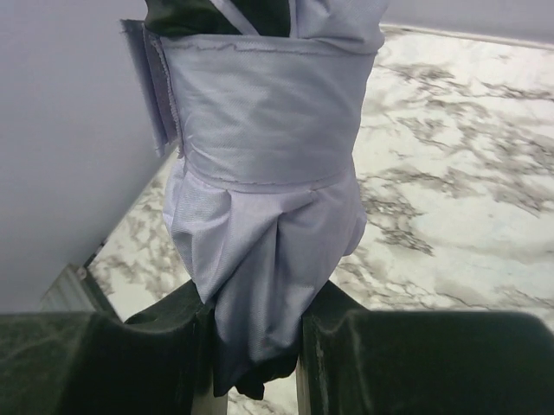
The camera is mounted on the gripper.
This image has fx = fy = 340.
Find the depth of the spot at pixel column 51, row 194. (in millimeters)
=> 654 millimeters
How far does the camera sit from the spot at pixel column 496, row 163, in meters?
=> 0.427 meters
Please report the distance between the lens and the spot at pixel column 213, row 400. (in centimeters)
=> 8.9 centimeters
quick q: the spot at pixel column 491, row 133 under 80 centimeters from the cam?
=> yep
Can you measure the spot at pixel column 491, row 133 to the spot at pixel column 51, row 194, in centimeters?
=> 75.6 centimeters
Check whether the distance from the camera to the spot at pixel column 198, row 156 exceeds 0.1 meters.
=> nope
